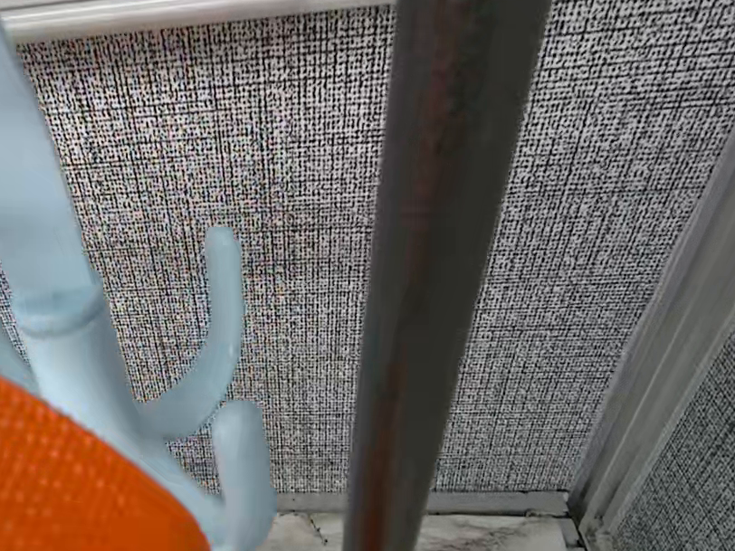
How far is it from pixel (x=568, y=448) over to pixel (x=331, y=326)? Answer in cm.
~26.8 centimetres

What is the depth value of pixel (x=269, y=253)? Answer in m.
~0.479 metres

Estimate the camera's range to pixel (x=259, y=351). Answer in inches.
~21.1 inches

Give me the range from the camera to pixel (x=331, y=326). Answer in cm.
~52.9 centimetres

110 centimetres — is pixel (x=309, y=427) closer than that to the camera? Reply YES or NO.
YES

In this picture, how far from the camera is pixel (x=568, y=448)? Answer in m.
~0.637 metres

